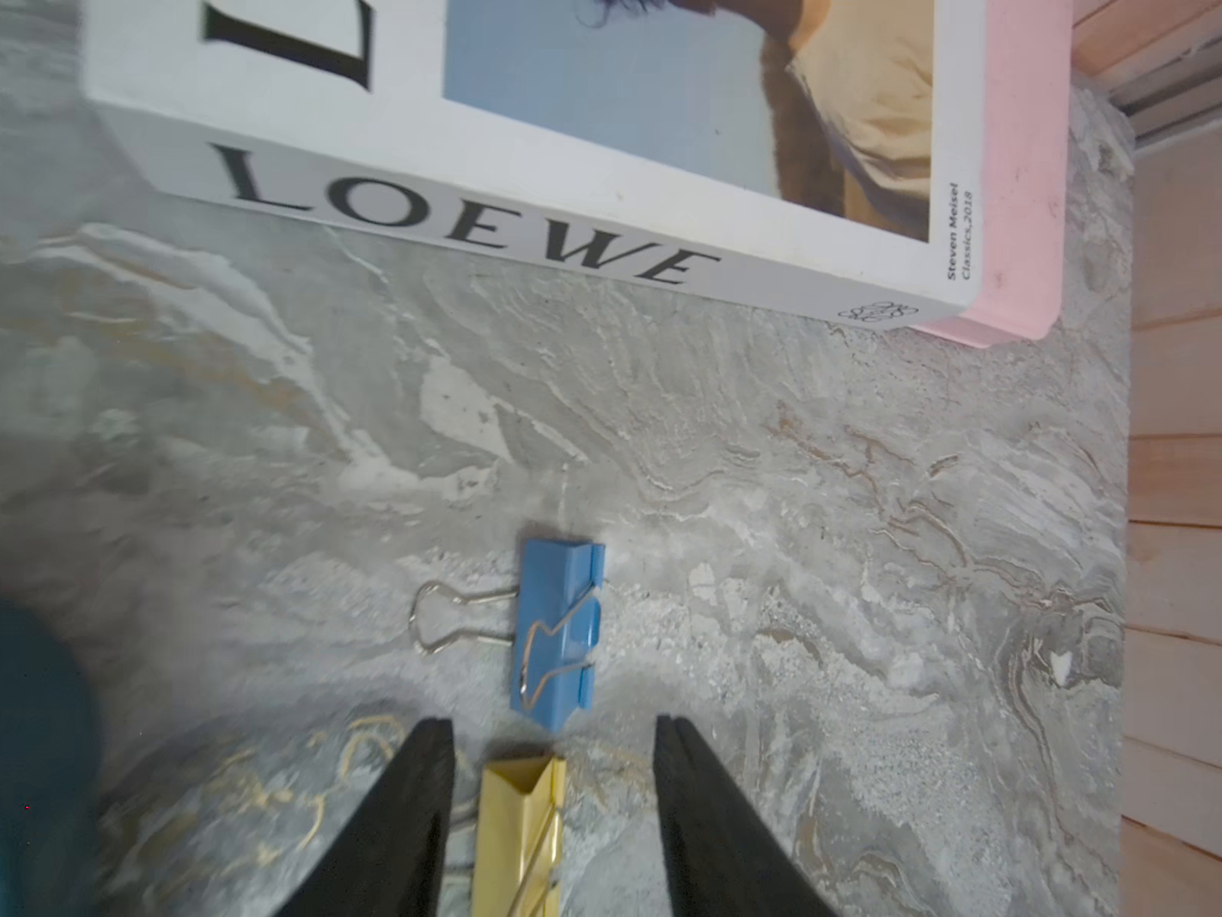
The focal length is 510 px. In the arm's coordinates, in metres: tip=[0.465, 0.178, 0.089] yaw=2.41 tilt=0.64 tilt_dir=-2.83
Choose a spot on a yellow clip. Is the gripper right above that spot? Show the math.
Yellow clip: at (524, 788)
Going straight down, the gripper lands at: (478, 637)
Offset right in the picture ~ 0.012 m
Offset up in the picture ~ -0.039 m
Picture right, in the arm's axes = (cos(yaw), sin(yaw)) = (cos(2.41), sin(2.41)) = (-0.744, 0.668)
Picture up, in the arm's axes = (-sin(yaw), cos(yaw)) = (-0.668, -0.744)
Move = offset right * picture right + offset up * picture up = 0.012 * (-0.744, 0.668) + (-0.039) * (-0.668, -0.744) = (0.017, 0.037) m
Target = tip + move = (0.465, 0.178) + (0.017, 0.037) = (0.482, 0.215) m
Length of the move = sqrt(0.017**2 + 0.037**2) = 0.041 m
Lined up (within 0.02 m)? 0.041 >= 0.02, so no
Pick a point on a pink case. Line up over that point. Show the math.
Pink case: at (1028, 109)
Going straight down, the gripper lands at: (478, 637)
Offset right in the picture ~ 0.238 m
Offset up in the picture ~ 0.207 m
Picture right, in the arm's axes = (cos(yaw), sin(yaw)) = (cos(2.41), sin(2.41)) = (-0.744, 0.668)
Picture up, in the arm's axes = (-sin(yaw), cos(yaw)) = (-0.668, -0.744)
Move = offset right * picture right + offset up * picture up = 0.238 * (-0.744, 0.668) + 0.207 * (-0.668, -0.744) = (-0.315, 0.005) m
Target = tip + move = (0.465, 0.178) + (-0.315, 0.005) = (0.150, 0.183) m
Length of the move = sqrt((-0.315)**2 + 0.005**2) = 0.315 m
Lined up before moving (within 0.02 m)? 0.315 >= 0.02, so no
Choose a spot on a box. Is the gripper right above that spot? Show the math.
Box: at (738, 150)
Going straight down, the gripper lands at: (478, 637)
Offset right in the picture ~ 0.067 m
Offset up in the picture ~ 0.142 m
Picture right, in the arm's axes = (cos(yaw), sin(yaw)) = (cos(2.41), sin(2.41)) = (-0.744, 0.668)
Picture up, in the arm's axes = (-sin(yaw), cos(yaw)) = (-0.668, -0.744)
Move = offset right * picture right + offset up * picture up = 0.067 * (-0.744, 0.668) + 0.142 * (-0.668, -0.744) = (-0.145, -0.061) m
Target = tip + move = (0.465, 0.178) + (-0.145, -0.061) = (0.320, 0.117) m
Length of the move = sqrt((-0.145)**2 + (-0.061)**2) = 0.157 m
Lined up (within 0.02 m)? 0.157 >= 0.02, so no
